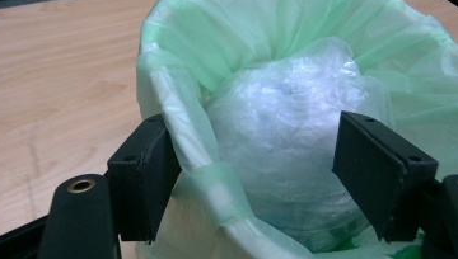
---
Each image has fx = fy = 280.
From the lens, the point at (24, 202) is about 21.6 centimetres away.
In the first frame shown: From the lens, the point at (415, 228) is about 7.3 centimetres away.
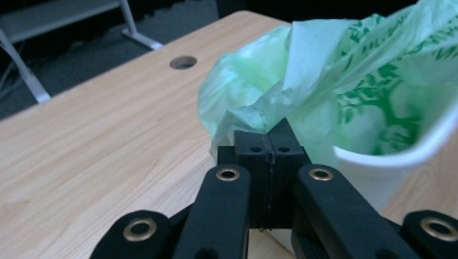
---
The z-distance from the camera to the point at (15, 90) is 169.5 centimetres.
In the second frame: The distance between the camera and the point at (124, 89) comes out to 45.0 centimetres.
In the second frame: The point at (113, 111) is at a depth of 41.1 centimetres.
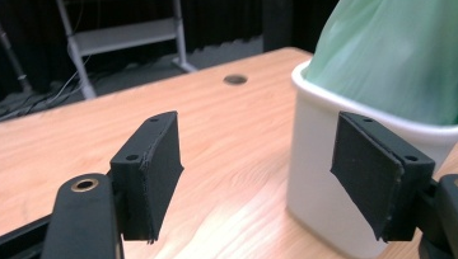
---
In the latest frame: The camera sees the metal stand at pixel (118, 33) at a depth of 192.5 centimetres.
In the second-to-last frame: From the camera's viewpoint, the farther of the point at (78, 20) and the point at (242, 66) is the point at (78, 20).
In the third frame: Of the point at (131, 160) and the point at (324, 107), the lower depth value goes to the point at (131, 160).
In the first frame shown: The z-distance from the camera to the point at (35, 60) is 29.9 centimetres.
